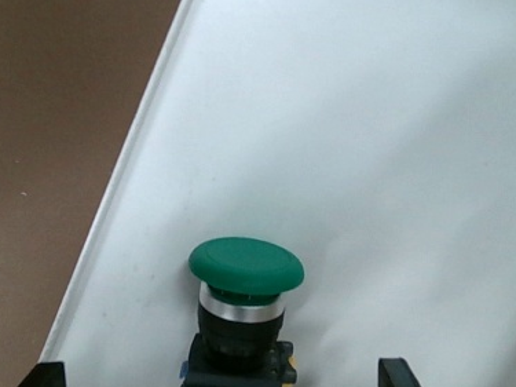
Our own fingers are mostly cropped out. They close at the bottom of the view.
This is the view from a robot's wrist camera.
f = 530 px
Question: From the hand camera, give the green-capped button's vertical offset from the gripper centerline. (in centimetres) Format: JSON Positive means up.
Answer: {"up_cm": 3.1}

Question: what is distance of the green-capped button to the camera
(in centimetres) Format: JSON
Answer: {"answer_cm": 16.8}

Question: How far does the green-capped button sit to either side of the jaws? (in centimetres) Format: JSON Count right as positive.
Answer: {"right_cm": 0.4}

